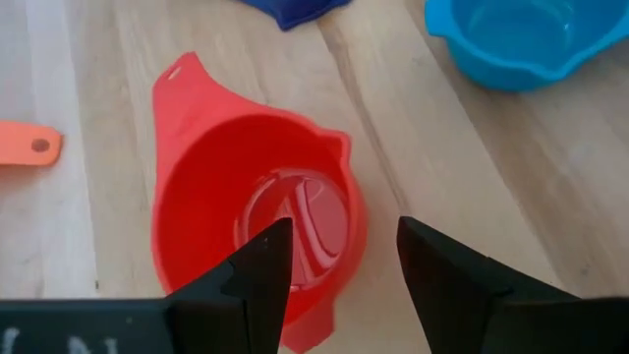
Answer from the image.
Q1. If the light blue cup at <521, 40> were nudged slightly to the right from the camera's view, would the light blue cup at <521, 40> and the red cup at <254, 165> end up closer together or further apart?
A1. further apart

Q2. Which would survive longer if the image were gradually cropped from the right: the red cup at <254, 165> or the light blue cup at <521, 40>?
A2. the red cup

